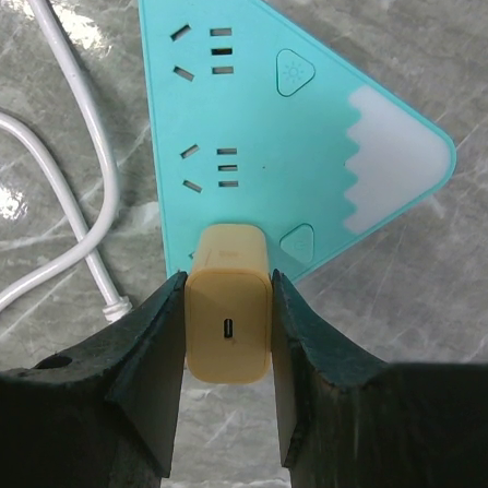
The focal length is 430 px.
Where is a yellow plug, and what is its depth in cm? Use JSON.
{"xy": [229, 287], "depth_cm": 13.3}
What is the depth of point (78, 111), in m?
0.186
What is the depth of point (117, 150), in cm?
19.3
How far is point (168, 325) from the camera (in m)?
0.113
